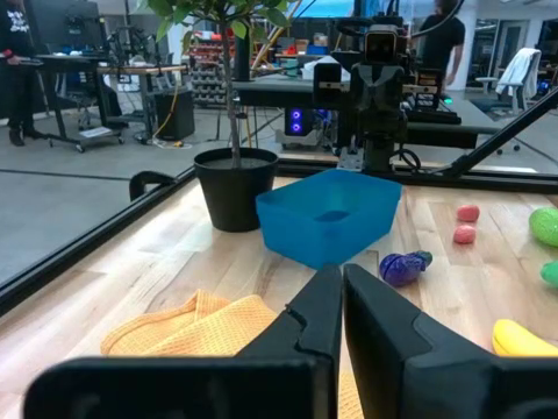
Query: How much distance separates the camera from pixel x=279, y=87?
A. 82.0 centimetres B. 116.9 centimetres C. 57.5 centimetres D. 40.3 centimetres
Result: B
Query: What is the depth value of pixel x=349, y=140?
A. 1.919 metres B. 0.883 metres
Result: B
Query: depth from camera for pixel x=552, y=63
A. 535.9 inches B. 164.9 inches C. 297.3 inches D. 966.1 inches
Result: B
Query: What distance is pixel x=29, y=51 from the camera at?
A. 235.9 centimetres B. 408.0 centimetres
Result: B
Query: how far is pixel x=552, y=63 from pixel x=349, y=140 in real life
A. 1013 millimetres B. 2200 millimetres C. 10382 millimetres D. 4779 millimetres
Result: D
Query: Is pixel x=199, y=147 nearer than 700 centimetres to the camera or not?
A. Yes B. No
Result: A
